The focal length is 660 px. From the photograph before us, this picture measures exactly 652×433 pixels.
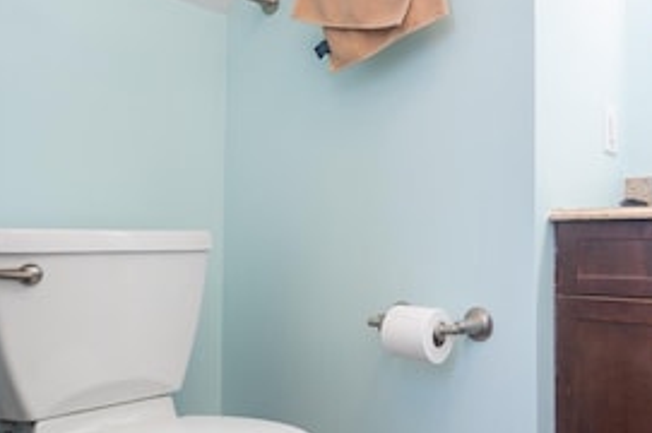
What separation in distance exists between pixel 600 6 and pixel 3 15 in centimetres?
139

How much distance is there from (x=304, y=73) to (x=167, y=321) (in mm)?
725

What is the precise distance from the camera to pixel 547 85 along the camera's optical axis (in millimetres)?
1320

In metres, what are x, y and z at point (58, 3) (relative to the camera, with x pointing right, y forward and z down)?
(-0.60, 1.70, -0.50)

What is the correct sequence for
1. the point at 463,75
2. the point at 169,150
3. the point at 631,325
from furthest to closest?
the point at 169,150
the point at 463,75
the point at 631,325

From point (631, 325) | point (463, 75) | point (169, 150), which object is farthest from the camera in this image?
point (169, 150)

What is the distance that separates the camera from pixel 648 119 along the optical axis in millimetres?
1624

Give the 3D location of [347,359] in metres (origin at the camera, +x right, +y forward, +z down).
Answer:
(0.07, 1.62, 0.35)

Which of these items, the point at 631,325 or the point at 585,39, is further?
the point at 585,39

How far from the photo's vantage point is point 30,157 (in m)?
1.65

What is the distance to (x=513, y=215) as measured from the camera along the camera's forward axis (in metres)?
1.30

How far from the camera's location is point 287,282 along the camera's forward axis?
180 cm

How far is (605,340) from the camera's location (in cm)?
124

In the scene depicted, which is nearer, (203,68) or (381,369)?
(381,369)

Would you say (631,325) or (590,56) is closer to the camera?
(631,325)

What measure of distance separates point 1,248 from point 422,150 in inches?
32.9

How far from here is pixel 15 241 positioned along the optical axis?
1.34m

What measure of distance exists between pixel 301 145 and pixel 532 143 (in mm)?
692

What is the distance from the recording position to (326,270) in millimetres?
1688

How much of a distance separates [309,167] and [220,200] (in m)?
0.36

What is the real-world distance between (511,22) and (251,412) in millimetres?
1235

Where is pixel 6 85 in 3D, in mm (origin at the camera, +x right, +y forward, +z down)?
(-680, 1622, -290)

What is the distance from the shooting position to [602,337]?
124 cm
